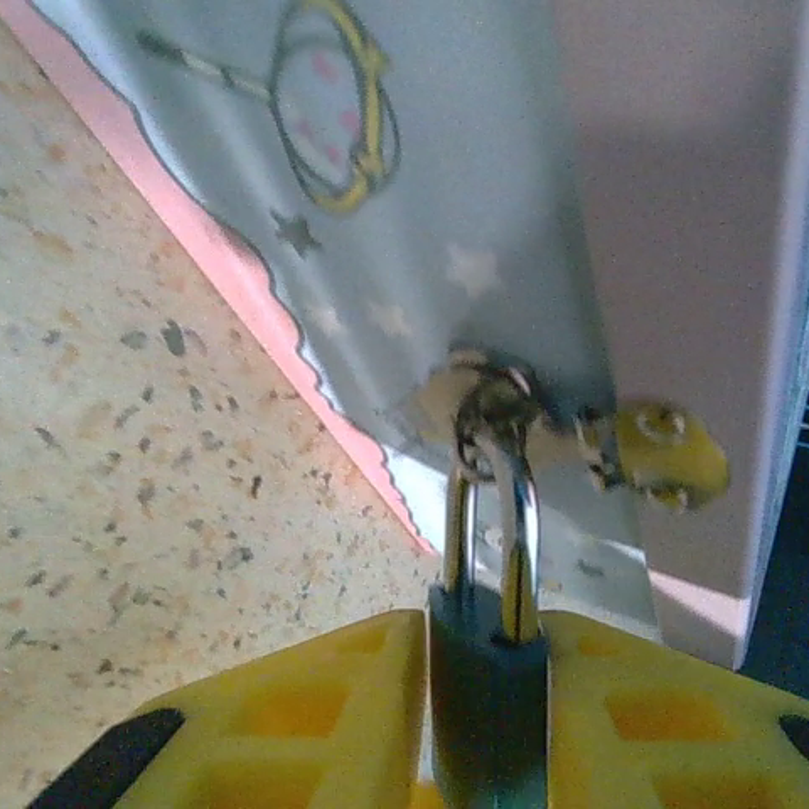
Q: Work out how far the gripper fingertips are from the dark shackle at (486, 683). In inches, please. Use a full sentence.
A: The separation between the fingertips and the dark shackle at (486, 683) measures 0.7 in.
